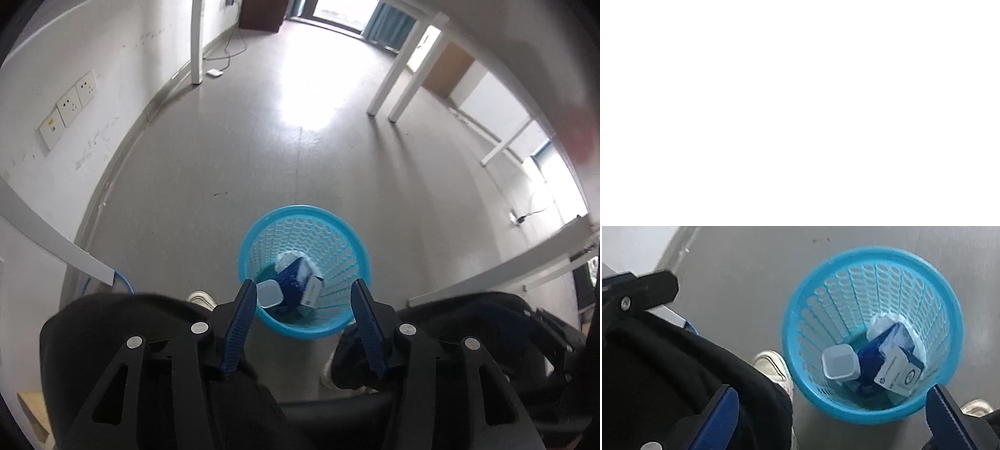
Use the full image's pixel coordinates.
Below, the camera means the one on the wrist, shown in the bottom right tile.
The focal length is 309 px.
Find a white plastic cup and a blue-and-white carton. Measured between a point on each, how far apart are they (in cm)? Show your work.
White plastic cup: at (839, 361), depth ≈ 54.9 cm
Blue-and-white carton: at (899, 378), depth ≈ 50.2 cm
Difference across the image ≈ 10.1 cm
Depth difference = 54.9 - 50.2 = 4.7 cm
Distance = √(difference across the image² + depth difference²) = √(10.1² + 4.7²) = 11.1 cm
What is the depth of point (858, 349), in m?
0.674
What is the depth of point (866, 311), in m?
0.621
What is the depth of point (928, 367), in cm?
53.1
